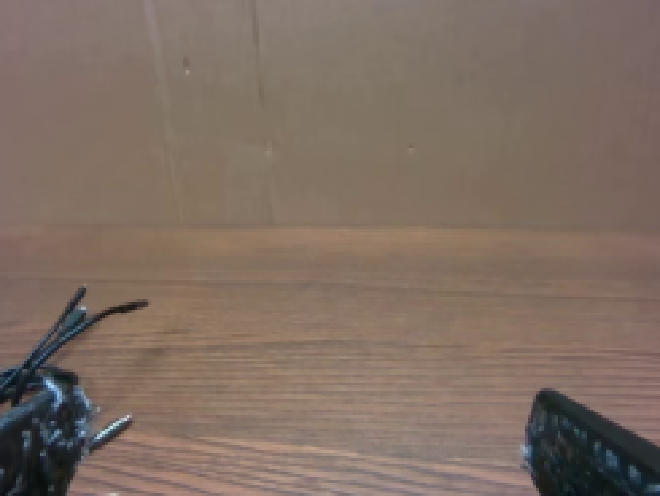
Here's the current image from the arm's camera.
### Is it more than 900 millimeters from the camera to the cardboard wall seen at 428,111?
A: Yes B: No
B

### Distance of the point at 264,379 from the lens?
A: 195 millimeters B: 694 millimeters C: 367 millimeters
C

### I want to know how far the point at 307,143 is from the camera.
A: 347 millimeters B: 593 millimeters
B

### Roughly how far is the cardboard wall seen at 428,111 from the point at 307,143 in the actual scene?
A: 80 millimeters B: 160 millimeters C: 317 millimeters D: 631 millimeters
B

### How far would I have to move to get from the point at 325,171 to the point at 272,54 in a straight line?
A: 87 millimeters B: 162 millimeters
B

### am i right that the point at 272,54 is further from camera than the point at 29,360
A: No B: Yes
B

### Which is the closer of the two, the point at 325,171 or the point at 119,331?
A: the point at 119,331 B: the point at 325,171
A

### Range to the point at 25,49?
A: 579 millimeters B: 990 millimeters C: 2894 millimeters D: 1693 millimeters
A

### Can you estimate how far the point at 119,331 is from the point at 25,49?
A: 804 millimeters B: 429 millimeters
B

